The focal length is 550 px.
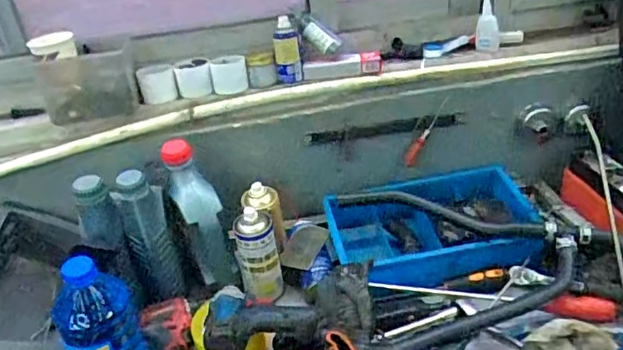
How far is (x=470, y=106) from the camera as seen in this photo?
1023 mm

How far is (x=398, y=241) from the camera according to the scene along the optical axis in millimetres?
1001

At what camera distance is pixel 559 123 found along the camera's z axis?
3.571ft

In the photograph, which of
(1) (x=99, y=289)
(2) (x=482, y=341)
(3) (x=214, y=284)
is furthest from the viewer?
(3) (x=214, y=284)

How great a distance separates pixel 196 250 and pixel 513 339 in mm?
511

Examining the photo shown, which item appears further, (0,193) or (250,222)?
(0,193)

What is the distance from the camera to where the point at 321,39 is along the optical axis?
3.087 ft

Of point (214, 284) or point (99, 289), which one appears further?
point (214, 284)

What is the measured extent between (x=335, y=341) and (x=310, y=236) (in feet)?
1.00

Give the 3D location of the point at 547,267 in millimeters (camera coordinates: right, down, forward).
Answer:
(388, 153, 903)

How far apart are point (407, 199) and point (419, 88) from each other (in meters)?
0.20

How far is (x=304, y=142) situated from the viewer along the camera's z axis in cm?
103.1

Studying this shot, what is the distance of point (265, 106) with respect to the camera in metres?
0.96

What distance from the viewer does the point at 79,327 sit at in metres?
0.71

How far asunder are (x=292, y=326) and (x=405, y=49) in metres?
0.56

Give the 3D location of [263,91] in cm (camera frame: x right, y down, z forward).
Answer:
(-8.3, -14.4, 94.7)

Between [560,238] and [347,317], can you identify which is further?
[560,238]

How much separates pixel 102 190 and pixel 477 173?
2.195ft

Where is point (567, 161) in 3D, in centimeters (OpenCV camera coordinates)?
(54.1, -2.9, 116.1)

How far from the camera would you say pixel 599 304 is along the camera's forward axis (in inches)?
32.97

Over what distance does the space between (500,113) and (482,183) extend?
141 mm

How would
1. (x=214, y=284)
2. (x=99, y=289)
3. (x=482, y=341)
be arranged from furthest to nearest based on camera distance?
(x=214, y=284), (x=482, y=341), (x=99, y=289)

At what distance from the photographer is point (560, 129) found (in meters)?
1.10
